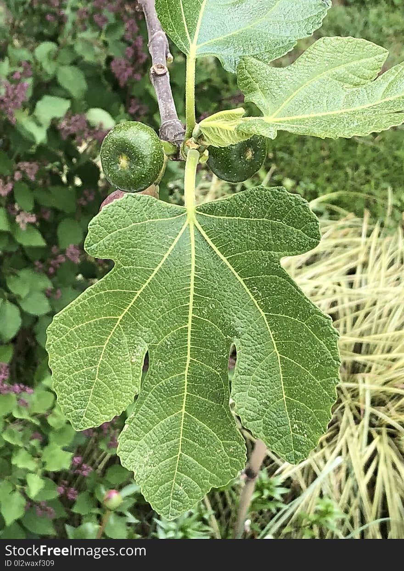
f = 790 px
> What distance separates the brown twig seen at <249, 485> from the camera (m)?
0.717 m.
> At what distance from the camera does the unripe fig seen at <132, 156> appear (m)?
0.398 m.
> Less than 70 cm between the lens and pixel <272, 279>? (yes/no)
Yes.
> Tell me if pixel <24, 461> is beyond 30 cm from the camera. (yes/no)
Yes.
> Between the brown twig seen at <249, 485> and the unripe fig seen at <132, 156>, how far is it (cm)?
41.1 cm.
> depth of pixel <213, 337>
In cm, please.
40.7 cm.
